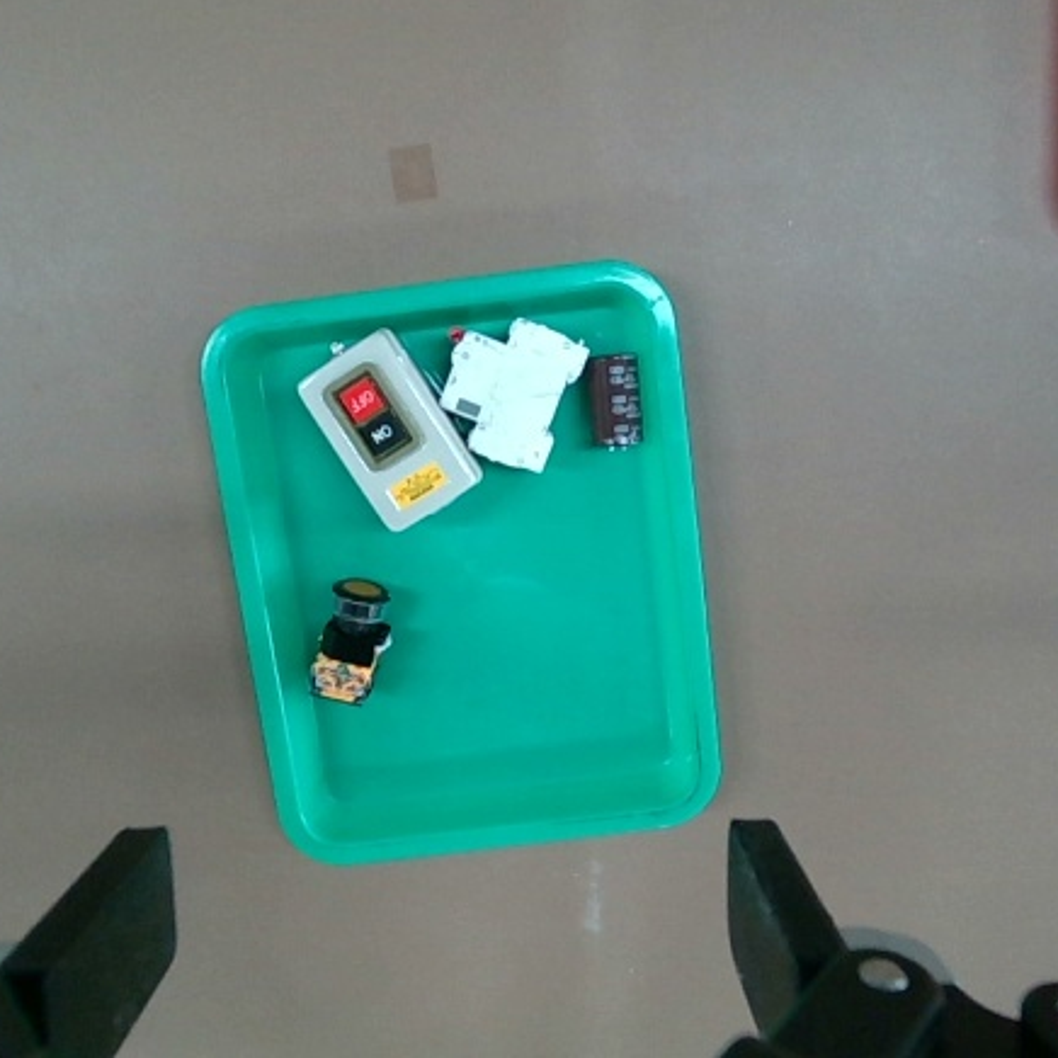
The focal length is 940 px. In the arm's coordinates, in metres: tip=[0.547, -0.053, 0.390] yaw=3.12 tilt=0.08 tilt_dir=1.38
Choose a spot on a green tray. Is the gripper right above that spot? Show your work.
Green tray: at (542, 707)
Going straight down, the gripper lands at: (506, 480)
Offset right in the picture ≈ 0.019 m
Offset up in the picture ≈ -0.142 m
Picture right, in the arm's axes = (cos(yaw), sin(yaw)) = (cos(3.12), sin(3.12)) = (-1.000, 0.022)
Picture up, in the arm's axes = (-sin(yaw), cos(yaw)) = (-0.022, -1.000)
Move = offset right × picture right + offset up × picture up = 0.019 × (-1.000, 0.022) + (-0.142) × (-0.022, -1.000) = (-0.016, 0.142) m
Target = tip + move = (0.547, -0.053) + (-0.016, 0.142) = (0.531, 0.089) m
Distance to move = √((-0.016)² + 0.142²) = 0.143 m
Lined up (within 0.02 m)? 0.143 ≥ 0.02, so no
